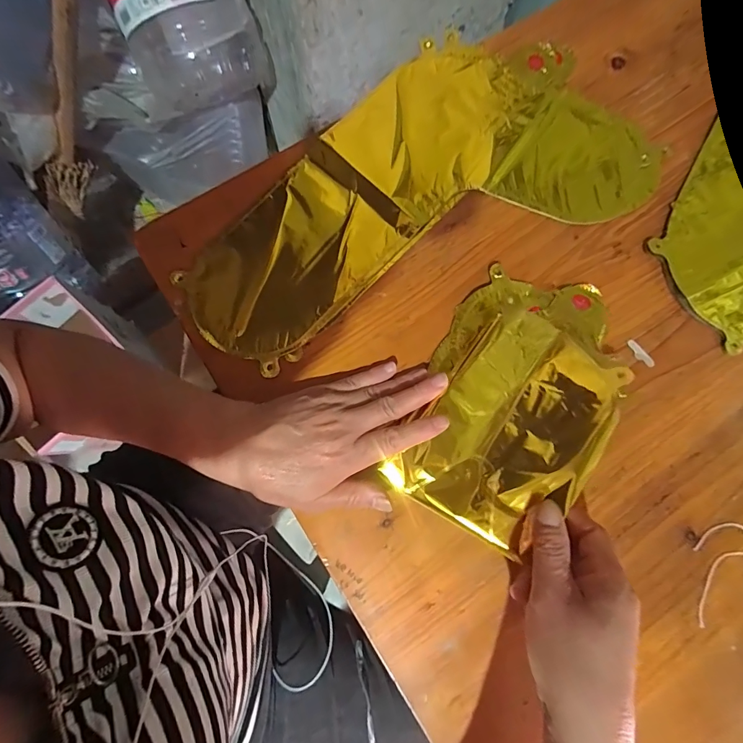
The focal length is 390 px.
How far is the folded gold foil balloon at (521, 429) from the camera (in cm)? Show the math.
Edge pixels: (589, 284), (462, 527)
Actual span ≈ 21.5 cm
Span in pixels = √((589 - 462)² + (527 - 284)²) = 274 px
Distance = focal length · actual span / span in pixels = 390 · 21.5 / 274 = 30.6 cm
